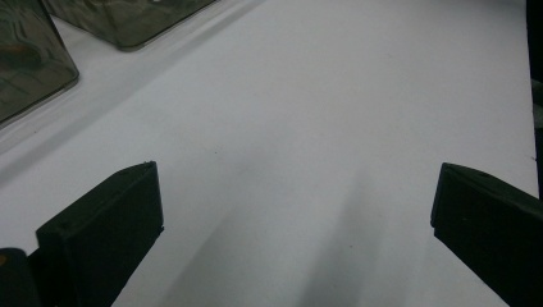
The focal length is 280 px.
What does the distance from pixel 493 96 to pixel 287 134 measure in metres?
0.168

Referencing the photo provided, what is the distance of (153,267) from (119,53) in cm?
14.9

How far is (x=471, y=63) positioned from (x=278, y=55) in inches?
6.51

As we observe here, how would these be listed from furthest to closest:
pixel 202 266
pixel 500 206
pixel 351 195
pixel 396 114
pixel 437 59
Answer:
pixel 437 59
pixel 396 114
pixel 351 195
pixel 202 266
pixel 500 206

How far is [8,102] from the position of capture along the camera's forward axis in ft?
0.458

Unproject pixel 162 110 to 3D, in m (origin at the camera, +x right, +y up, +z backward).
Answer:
(-0.064, 0.025, -0.163)

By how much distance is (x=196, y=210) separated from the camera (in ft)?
0.424

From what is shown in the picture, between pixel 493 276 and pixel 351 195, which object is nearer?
pixel 493 276

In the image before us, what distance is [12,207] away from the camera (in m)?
0.120

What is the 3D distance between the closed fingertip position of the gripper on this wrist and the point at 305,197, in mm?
31

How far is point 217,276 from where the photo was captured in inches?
4.47

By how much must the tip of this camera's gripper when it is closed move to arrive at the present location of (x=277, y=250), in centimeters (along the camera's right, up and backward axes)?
(-0.7, -3.5, -0.9)

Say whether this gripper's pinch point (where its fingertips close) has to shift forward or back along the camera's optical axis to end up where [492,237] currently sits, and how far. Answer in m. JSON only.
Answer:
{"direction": "back", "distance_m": 0.048}

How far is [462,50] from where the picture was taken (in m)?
0.243

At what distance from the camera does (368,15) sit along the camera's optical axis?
0.262m

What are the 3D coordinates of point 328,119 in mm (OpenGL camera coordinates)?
(36, 21, -174)

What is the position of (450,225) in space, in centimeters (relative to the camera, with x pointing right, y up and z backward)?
(5.0, -2.0, -7.7)

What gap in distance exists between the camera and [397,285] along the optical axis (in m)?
0.119

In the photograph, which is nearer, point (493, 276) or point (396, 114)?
point (493, 276)

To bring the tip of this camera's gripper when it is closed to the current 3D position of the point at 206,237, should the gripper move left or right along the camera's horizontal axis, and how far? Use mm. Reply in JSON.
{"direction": "left", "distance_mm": 38}

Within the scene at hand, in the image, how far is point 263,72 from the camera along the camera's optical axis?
7.65 inches

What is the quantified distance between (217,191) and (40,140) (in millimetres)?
96

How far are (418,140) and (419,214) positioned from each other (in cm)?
5.2

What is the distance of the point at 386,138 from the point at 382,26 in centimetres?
13.9

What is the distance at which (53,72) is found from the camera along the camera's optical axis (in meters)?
0.152

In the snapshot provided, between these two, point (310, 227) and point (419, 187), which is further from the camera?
point (419, 187)

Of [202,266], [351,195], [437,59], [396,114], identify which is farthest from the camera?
[437,59]
